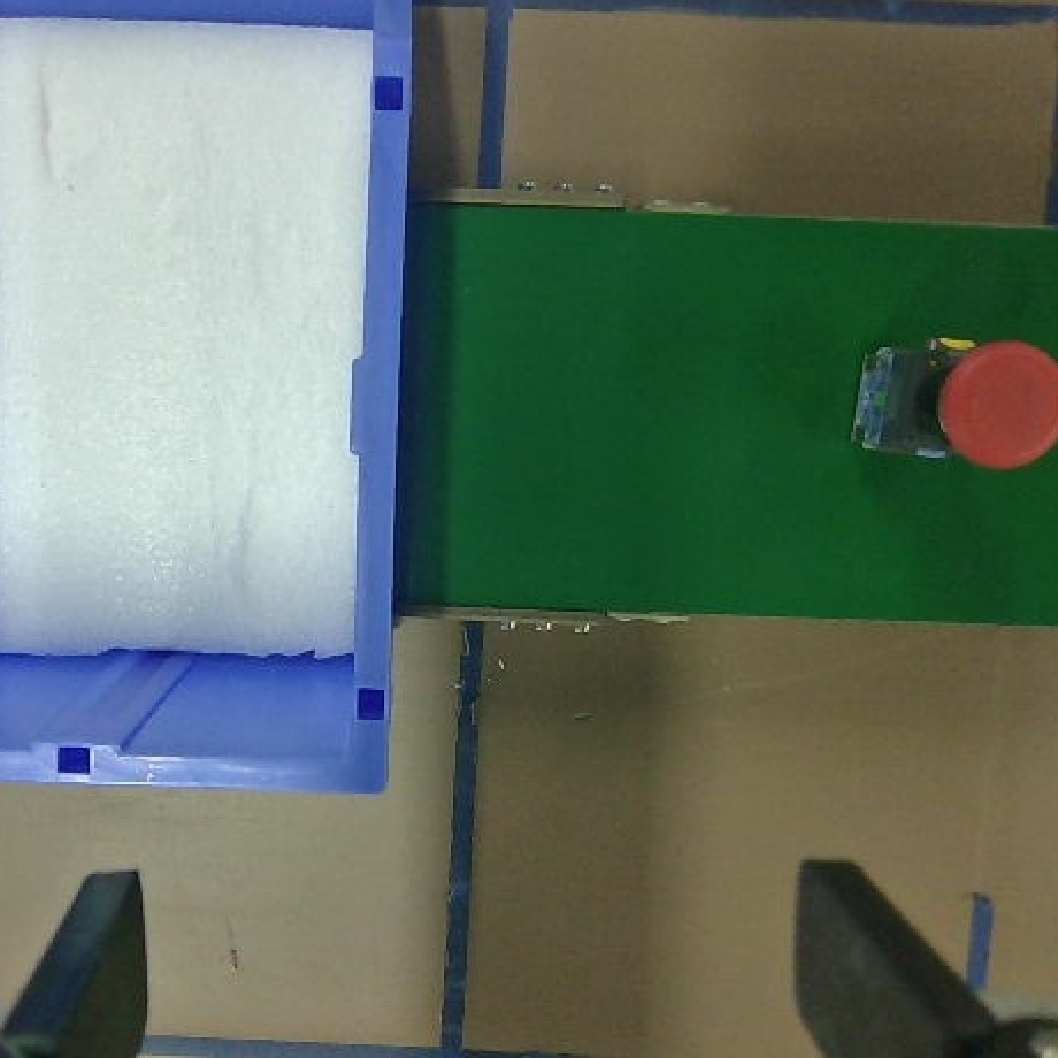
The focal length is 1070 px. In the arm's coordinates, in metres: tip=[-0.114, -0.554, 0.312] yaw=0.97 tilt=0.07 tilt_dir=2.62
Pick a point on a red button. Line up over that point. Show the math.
Red button: pixel (1003, 401)
Going straight down, the gripper lands at: (416, 605)
Offset right in the image ≈ 0.176 m
Offset up in the image ≈ 0.081 m
Image right, in the arm's axes = (cos(yaw), sin(yaw)) = (cos(0.97), sin(0.97)) = (0.565, 0.825)
Image up, in the arm's axes = (-sin(yaw), cos(yaw)) = (-0.825, 0.565)
Move = offset right · image right + offset up · image up = 0.176 · (0.565, 0.825) + 0.081 · (-0.825, 0.565) = (0.033, 0.191) m
Goal = tip + move = (-0.114, -0.554) + (0.033, 0.191) = (-0.081, -0.363) m
Length of the move = √(0.033² + 0.191²) = 0.194 m
Lined up already (within 0.02 m)? 0.194 ≥ 0.02, so no
